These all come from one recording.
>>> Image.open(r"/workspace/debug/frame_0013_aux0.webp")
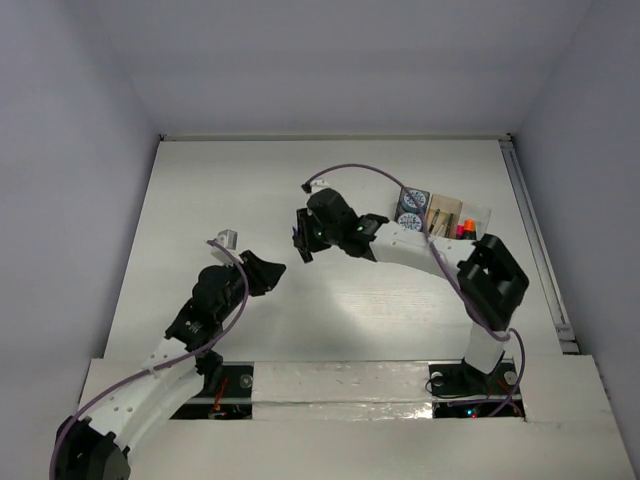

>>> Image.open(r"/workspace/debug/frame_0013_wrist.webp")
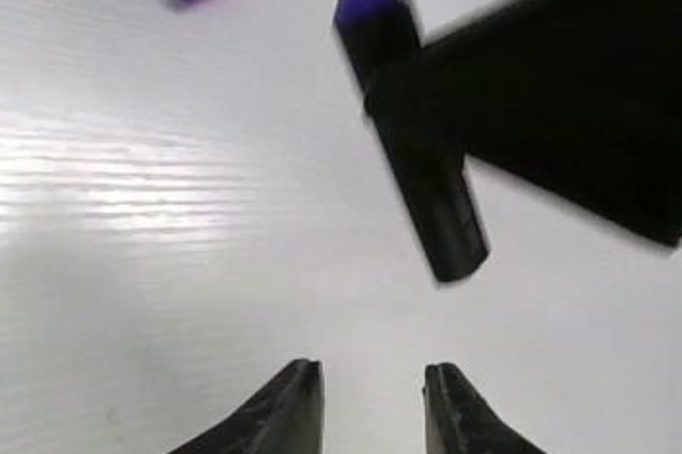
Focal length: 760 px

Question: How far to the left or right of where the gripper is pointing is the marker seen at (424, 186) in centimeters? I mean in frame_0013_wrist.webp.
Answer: right by 1.2

